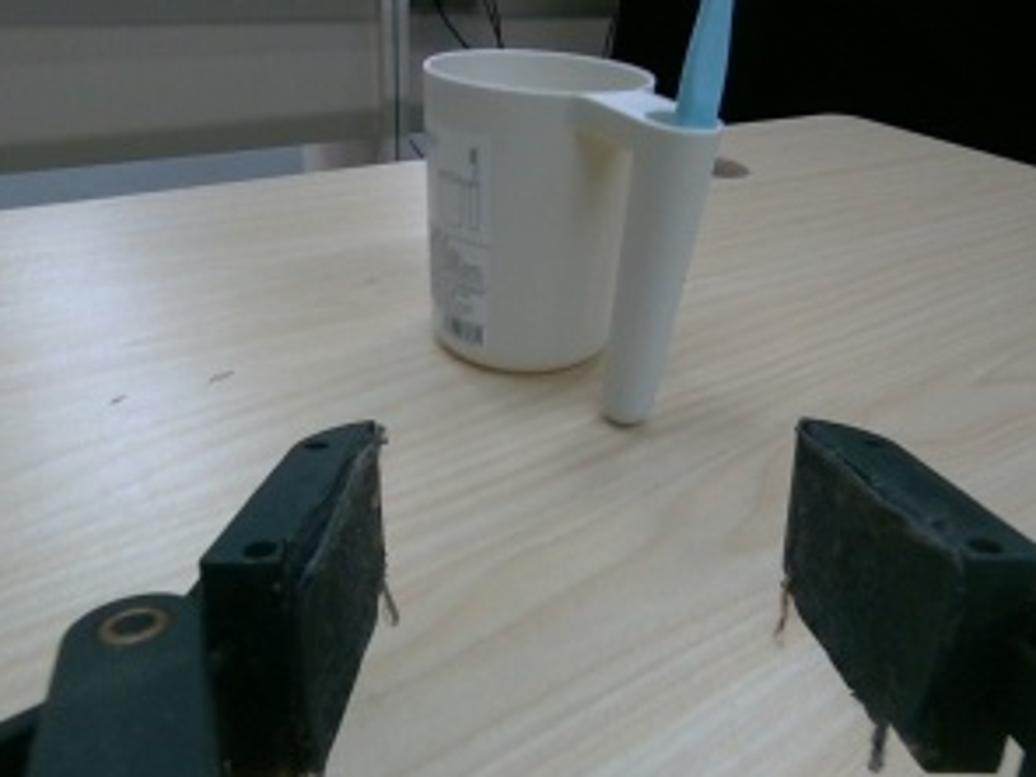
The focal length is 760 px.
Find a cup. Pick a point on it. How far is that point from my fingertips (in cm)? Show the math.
Where the fingertips would meet: at (593, 471), depth ≈ 11.4 cm
Cup: at (568, 173), depth ≈ 23.0 cm
Ahead = object depth - fingertip depth = 23.0 - 11.4 = 11.6 cm
Right of the fingertips ≈ 0.2 cm
Down from the fingertips ≈ -8.2 cm
Distance = sqrt(ahead^2 + right^2 + down^2) = sqrt(11.6^2 + 0.2^2 + (-8.2)^2) = 14.2 cm
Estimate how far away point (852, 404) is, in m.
0.276
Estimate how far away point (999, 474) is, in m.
0.247
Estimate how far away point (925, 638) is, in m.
0.073
